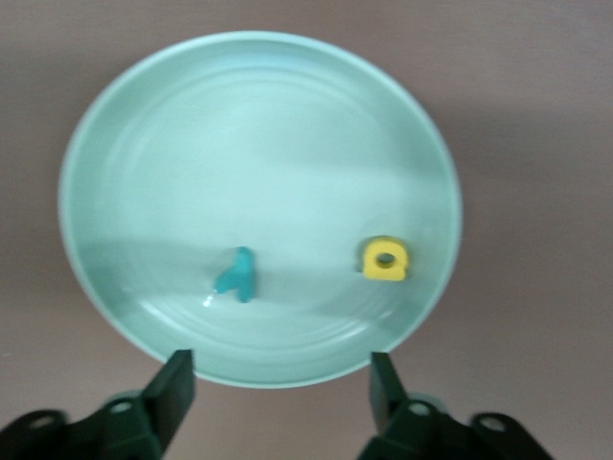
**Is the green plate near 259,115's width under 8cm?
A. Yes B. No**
B

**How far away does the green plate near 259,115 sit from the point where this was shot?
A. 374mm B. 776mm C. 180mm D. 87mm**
C

